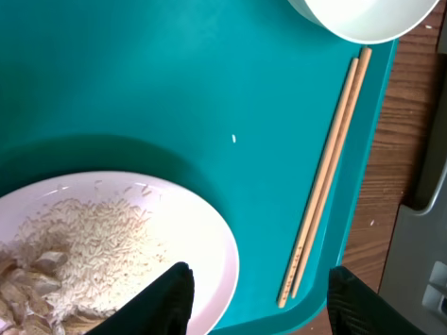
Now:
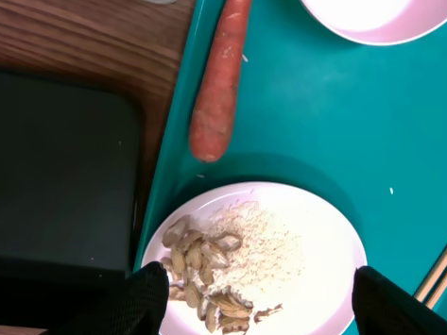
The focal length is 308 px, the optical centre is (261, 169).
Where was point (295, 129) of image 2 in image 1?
[81, 97]
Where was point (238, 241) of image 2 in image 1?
[63, 253]
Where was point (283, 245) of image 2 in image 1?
[127, 238]
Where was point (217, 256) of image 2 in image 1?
[42, 279]
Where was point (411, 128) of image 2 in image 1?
[231, 60]
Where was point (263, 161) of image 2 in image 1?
[56, 148]
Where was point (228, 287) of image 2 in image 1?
[75, 306]
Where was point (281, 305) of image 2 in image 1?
hidden
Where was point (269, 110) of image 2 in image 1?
[31, 80]
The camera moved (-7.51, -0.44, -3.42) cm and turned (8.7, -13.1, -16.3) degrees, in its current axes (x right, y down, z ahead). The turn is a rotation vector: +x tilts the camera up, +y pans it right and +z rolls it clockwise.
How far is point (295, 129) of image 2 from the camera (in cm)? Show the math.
Same point in image 1: (81, 97)
Lens distortion: small
With the camera's turn undone = (81, 97) rotated by (-8.7, 13.1, 16.3) degrees = (186, 116)
Disparity in x = 186 - 295 = -109 px
Pixels from centre = 186 - 261 = -75 px
Depth = (focal length * move right - pixels from centre * move ahead) / disparity = (308 * (-7.51) - (-75) * (-3.42)) / (-109) = (-2313.08 - 256.5) / (-109) = -2569.58 / (-109) = 23.6 cm
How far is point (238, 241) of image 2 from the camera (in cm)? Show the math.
Same point in image 1: (63, 253)
Lens distortion: small
With the camera's turn undone = (63, 253) rotated by (-8.7, 13.1, 16.3) degrees = (125, 246)
Disparity in x = 125 - 238 = -113 px
Pixels from centre = 125 - 261 = -136 px
Depth = (focal length * move right - pixels from centre * move ahead) / disparity = (308 * (-7.51) - (-136) * (-3.42)) / (-113) = (-2313.08 - 465.12) / (-113) = -2778.2 / (-113) = 24.6 cm
